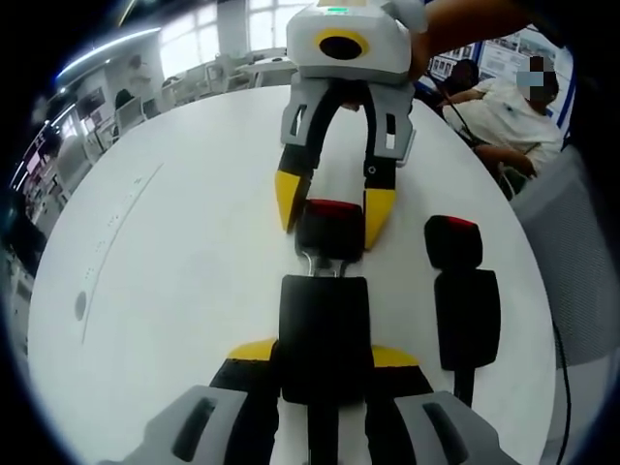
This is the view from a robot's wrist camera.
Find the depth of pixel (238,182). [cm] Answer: Approximately 20.8 cm.
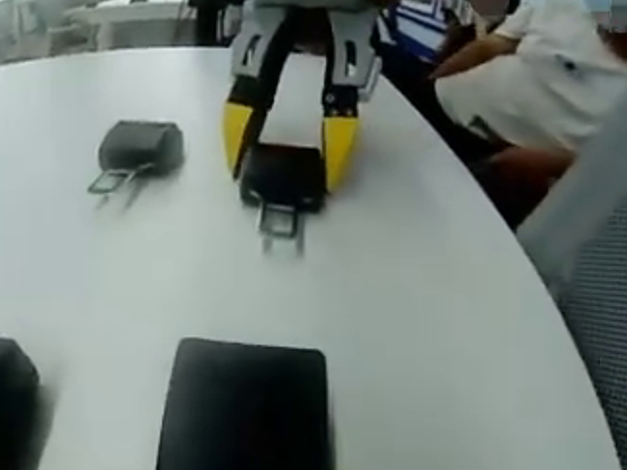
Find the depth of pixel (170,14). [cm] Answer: Approximately 156.2 cm.
